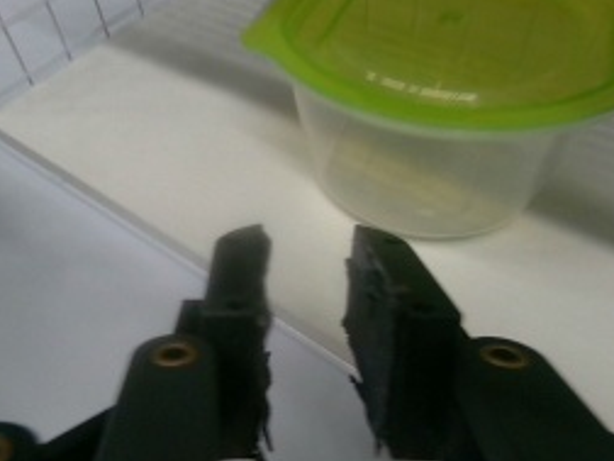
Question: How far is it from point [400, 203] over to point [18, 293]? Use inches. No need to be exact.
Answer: 6 inches

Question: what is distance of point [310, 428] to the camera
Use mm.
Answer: 155 millimeters

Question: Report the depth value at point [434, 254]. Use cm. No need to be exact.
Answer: 18 centimeters

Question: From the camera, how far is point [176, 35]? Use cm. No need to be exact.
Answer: 27 centimeters

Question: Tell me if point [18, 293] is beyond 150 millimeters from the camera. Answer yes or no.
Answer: yes

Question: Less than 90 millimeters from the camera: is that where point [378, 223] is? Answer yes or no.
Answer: no

